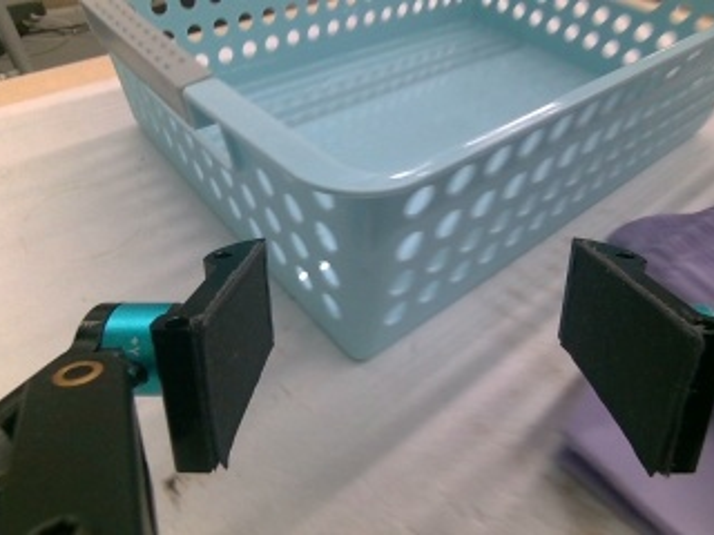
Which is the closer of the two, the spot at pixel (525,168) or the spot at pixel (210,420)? the spot at pixel (210,420)
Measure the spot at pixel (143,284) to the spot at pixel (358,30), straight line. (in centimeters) 22.8 centimeters
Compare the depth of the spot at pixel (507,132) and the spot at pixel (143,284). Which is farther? the spot at pixel (143,284)
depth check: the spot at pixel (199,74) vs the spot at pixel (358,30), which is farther the spot at pixel (358,30)
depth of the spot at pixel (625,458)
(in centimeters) 14.4 centimeters
